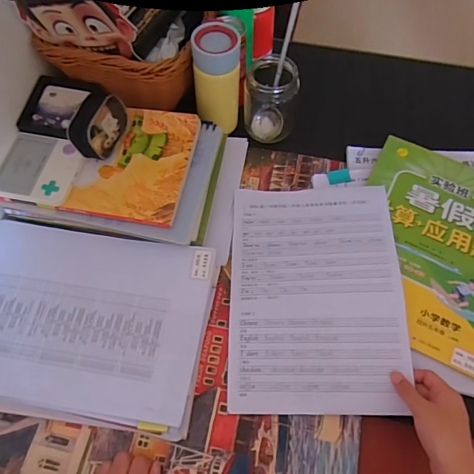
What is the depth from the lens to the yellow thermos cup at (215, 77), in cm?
58.8
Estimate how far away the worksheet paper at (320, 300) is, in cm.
51.7
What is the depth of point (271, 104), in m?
0.580
